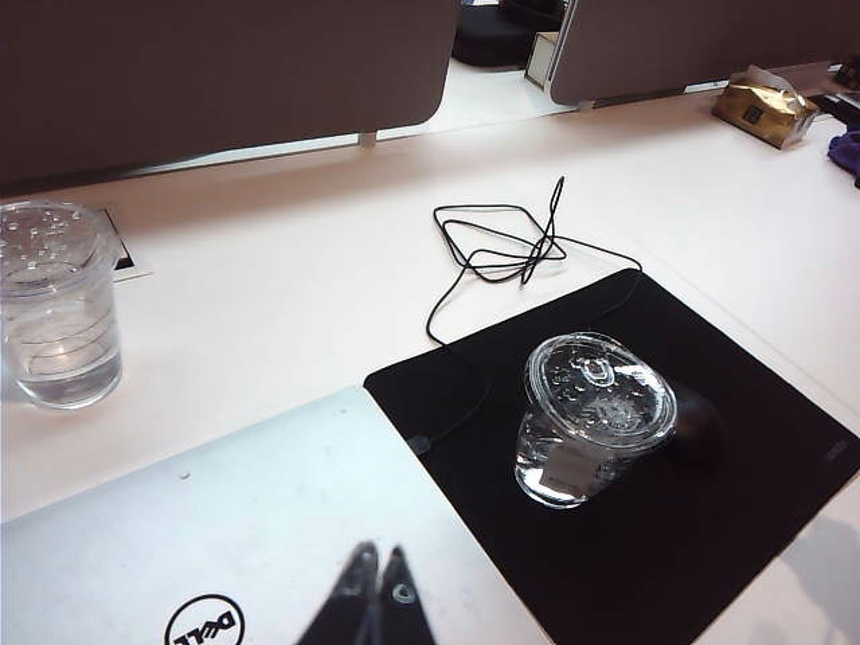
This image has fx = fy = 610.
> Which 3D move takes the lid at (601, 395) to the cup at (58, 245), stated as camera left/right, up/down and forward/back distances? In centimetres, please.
33.6 cm to the left, 9.4 cm up, 0.9 cm back
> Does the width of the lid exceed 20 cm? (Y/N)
N
